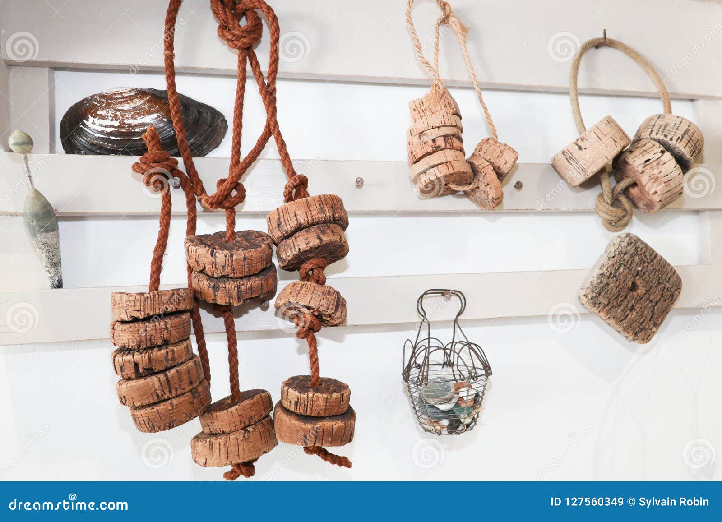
Need the round cork disc at <229, 253>'s length.

About 3.0in.

Which of these is bigger in the real scene: the small rope knot loop at <613, 204> or the wire basket?

The wire basket.

Let me know the length of the dark shell at <133, 119>.

About 6.5in.

Does the wire basket surpass 7in in width?

No.

To grasp the small rope knot loop at <613, 204>, what opening width is needed?

About 1.6in.

Measure the straight-line distance from the wire basket at <445, 374> to the dark shell at <133, 119>.

About 16.6in.

